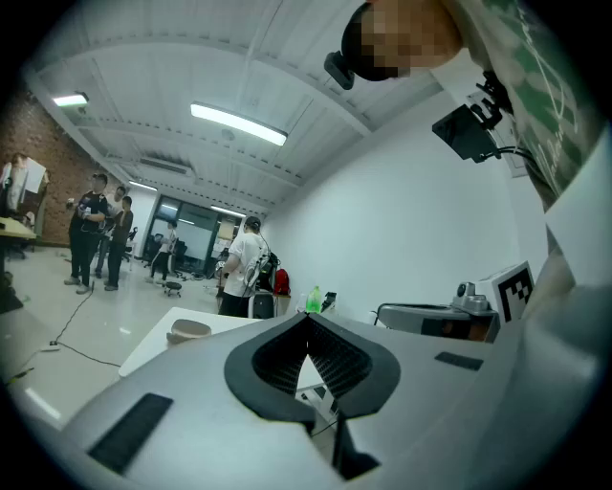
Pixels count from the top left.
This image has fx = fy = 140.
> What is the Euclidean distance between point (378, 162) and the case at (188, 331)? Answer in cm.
183.4 centimetres
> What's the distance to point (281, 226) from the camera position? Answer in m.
3.182 metres
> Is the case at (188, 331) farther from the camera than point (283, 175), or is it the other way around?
point (283, 175)
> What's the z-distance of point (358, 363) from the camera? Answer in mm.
56 millimetres
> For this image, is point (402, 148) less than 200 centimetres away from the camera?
yes
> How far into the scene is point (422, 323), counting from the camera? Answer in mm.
118 millimetres
